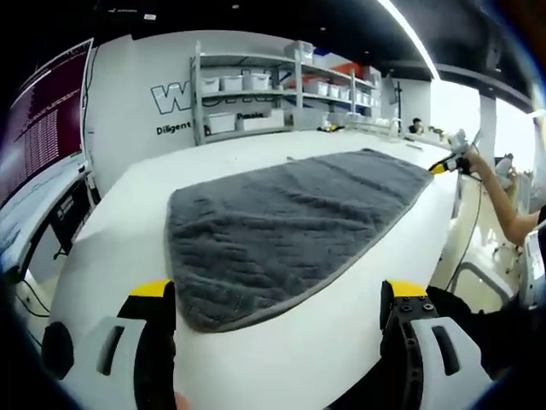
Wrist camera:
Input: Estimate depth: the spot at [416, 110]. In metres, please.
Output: About 3.573 metres.
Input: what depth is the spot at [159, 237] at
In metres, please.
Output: About 0.216 metres.
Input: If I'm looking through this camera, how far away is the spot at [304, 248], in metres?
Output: About 0.187 metres.
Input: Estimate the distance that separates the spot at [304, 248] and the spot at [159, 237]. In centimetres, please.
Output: About 19.7 centimetres.
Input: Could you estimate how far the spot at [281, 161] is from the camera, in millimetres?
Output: About 523 millimetres.
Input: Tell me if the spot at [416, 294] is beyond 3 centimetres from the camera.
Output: Yes.
